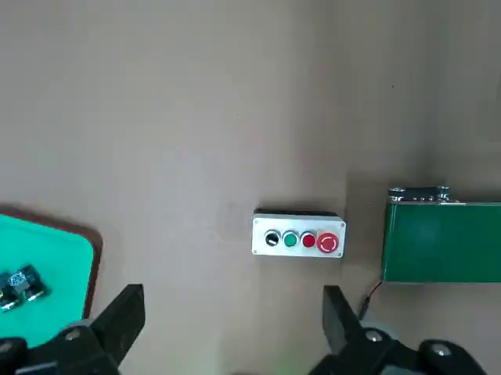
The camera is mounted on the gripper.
### How far is the small red button at <327, 242> from the end of the gripper fingers?
41.5 centimetres

### With respect to the gripper, is the control box at <311, 234> located on the left or on the right?
Right

